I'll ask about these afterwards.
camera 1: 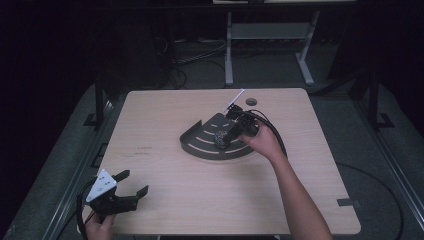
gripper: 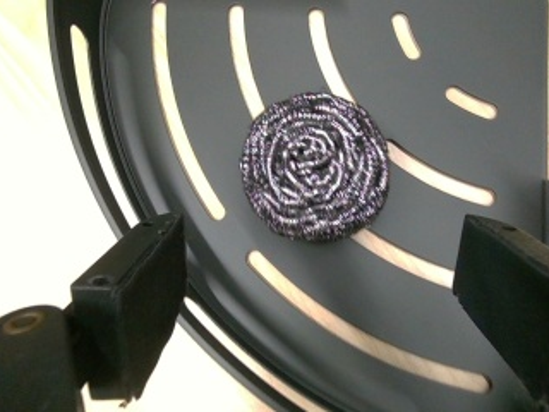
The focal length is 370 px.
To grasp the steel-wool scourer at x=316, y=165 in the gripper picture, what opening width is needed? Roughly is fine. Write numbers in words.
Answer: two inches
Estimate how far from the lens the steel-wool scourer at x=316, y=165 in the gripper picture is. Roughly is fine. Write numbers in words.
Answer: five inches
